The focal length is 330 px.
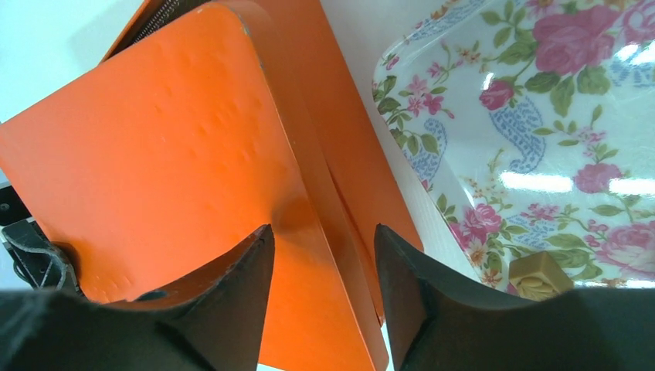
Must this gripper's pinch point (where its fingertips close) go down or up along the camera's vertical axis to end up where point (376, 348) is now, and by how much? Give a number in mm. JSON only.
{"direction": "down", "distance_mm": 58}

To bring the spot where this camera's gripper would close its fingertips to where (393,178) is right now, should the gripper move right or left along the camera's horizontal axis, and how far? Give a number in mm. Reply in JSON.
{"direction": "right", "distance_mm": 40}

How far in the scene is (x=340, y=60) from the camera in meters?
0.17

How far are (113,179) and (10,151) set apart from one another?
0.13 m

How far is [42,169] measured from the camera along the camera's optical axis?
23.6 cm

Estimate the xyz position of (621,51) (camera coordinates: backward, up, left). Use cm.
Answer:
(-11.6, 4.8, -10.3)

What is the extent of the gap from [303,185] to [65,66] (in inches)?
15.09

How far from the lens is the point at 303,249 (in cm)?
14.5

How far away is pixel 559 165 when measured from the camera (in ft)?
0.47

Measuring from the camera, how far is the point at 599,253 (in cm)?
15.2

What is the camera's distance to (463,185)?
0.17 metres

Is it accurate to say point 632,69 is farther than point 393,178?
No

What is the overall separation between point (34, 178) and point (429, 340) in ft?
1.01

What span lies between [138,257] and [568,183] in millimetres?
247

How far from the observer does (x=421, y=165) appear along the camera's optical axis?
0.17 metres

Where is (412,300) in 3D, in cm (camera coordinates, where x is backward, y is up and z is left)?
(-8.0, -2.7, -2.0)

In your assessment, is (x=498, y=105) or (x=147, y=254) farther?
(x=147, y=254)

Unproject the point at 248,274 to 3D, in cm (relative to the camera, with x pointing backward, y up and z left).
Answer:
(-9.7, -2.5, 2.3)

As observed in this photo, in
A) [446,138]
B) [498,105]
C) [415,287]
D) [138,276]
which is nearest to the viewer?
[415,287]

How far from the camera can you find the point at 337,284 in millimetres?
144

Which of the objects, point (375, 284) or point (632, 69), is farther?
point (375, 284)

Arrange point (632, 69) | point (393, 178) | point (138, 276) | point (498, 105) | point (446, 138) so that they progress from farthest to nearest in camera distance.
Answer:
point (138, 276) > point (393, 178) > point (446, 138) > point (498, 105) > point (632, 69)

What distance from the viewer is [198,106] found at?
0.14m

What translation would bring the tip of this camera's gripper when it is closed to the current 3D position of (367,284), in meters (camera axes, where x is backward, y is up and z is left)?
(-0.006, -0.027, -0.019)

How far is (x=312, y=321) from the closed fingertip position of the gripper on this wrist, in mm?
50

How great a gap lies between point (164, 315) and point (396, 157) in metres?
0.16

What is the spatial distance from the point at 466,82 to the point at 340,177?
70mm
